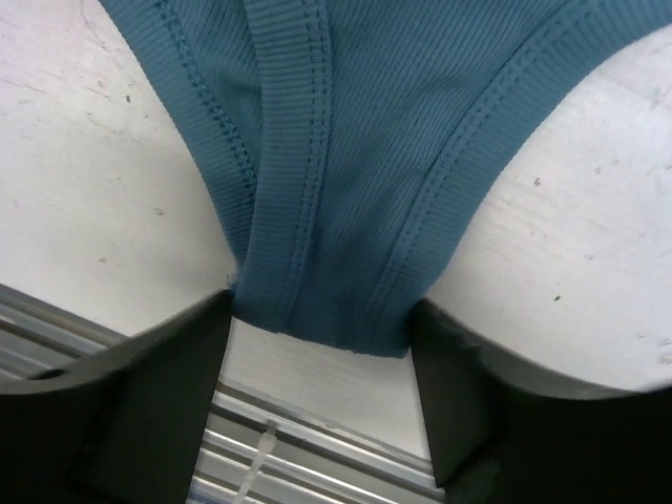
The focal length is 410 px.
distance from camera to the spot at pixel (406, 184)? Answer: ~0.120 metres
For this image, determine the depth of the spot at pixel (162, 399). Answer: ~0.088 metres
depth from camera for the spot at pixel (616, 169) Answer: ~0.116 metres
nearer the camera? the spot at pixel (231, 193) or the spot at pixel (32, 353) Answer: the spot at pixel (231, 193)
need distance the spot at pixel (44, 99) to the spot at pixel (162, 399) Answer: ~0.109 metres
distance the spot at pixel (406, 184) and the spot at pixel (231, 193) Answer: ~0.053 metres
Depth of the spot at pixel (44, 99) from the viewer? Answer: ~0.132 metres
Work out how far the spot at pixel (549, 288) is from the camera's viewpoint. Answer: ~0.137 metres
